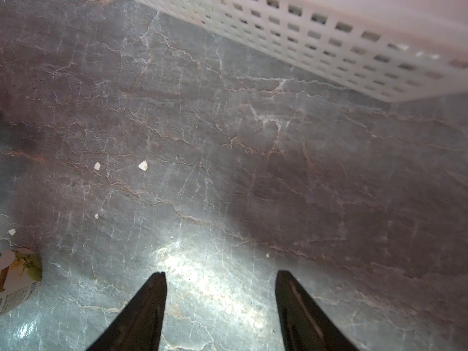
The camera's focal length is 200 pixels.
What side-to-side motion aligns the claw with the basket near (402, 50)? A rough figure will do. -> 7 cm to the right.
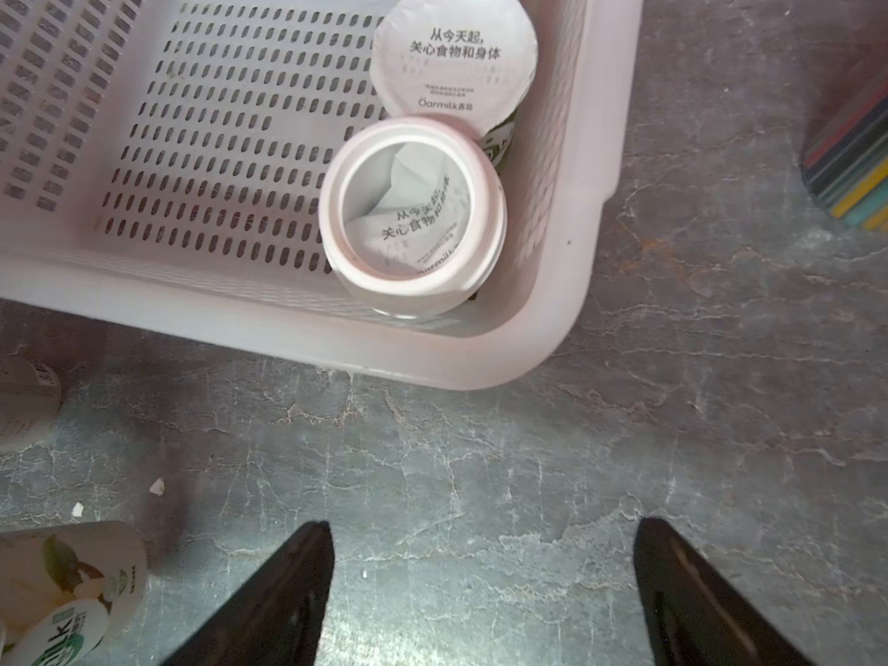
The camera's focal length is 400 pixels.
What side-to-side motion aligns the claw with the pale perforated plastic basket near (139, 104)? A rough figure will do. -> 24 cm to the left.
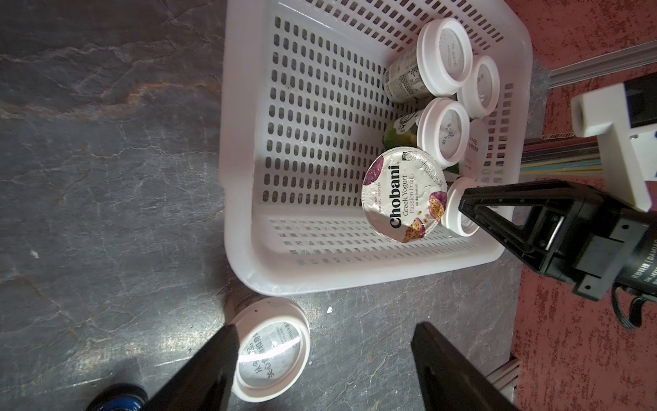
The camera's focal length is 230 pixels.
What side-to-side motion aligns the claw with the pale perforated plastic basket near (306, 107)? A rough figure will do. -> 2 cm to the left.
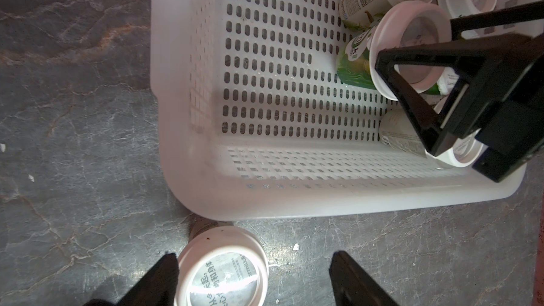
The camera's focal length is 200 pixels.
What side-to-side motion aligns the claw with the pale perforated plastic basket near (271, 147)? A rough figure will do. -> 2 cm to the right.
